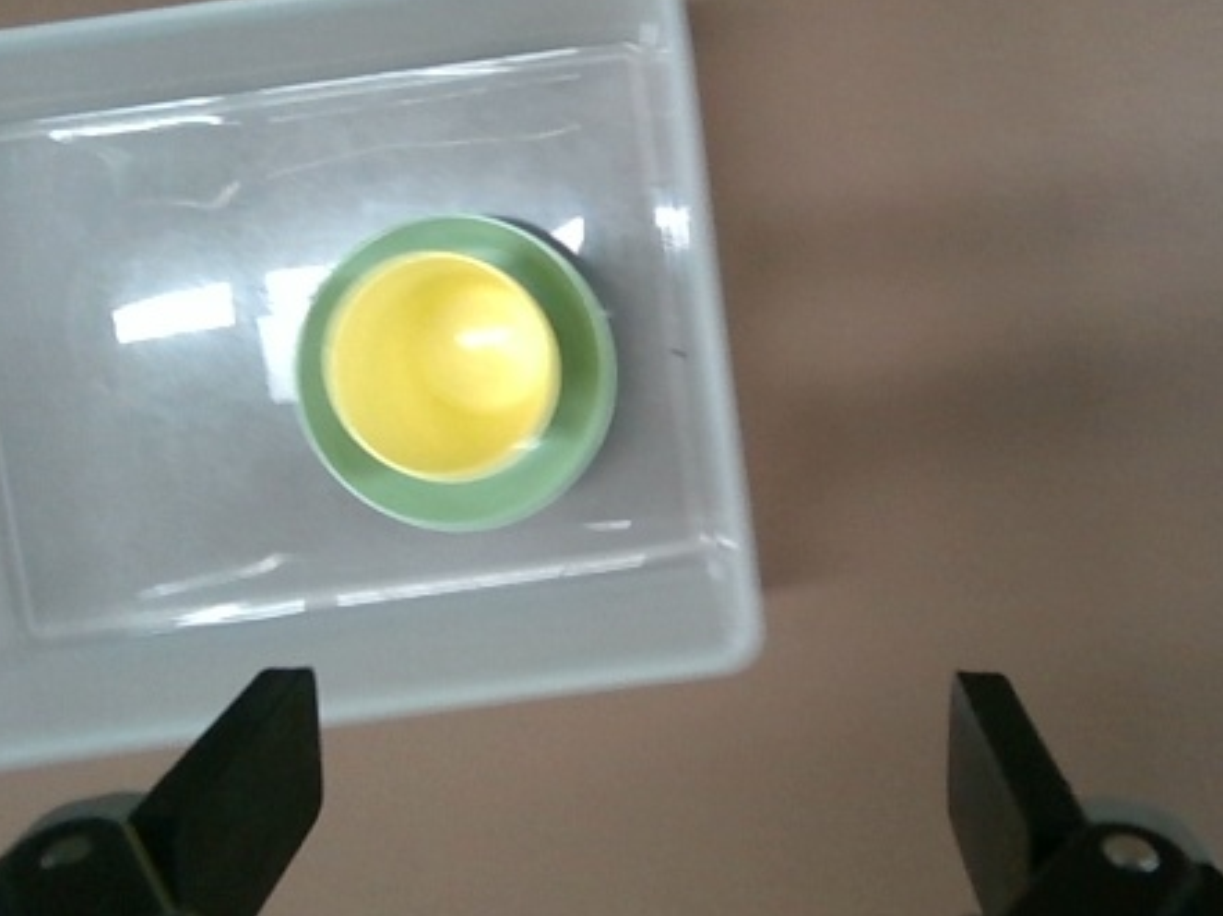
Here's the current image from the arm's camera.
**How much jaw opening does the bowl require? (in mm)**
116

**How distant is the bowl at (587, 438) from the box at (225, 31)? (in mm)**
188

